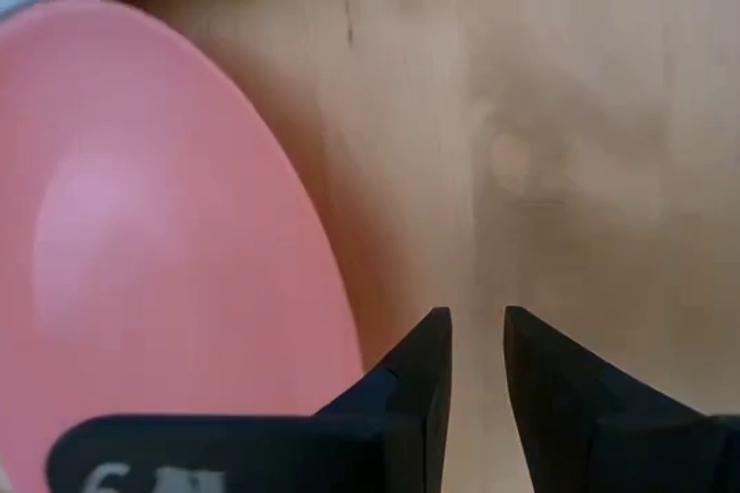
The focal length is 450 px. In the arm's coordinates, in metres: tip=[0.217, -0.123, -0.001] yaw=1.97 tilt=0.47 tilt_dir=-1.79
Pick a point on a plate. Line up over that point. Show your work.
Plate: pixel (141, 247)
Spot straight below the gripper: (492, 313)
Error right in the picture ≈ -0.145 m
Error up in the picture ≈ 0.016 m
Picture right, in the arm's axes = (cos(yaw), sin(yaw)) = (cos(1.97), sin(1.97)) = (-0.389, 0.921)
Picture up, in the arm's axes = (-sin(yaw), cos(yaw)) = (-0.921, -0.389)
Move = error right * picture right + error up * picture up = -0.145 * (-0.389, 0.921) + 0.016 * (-0.921, -0.389) = (0.042, -0.140) m
Target = tip + move = (0.217, -0.123) + (0.042, -0.140) = (0.259, -0.263) m
Length of the move = sqrt(0.042^2 + (-0.140)^2) = 0.146 m
Lined up before moving (within 0.02 m)? 0.146 >= 0.02, so no
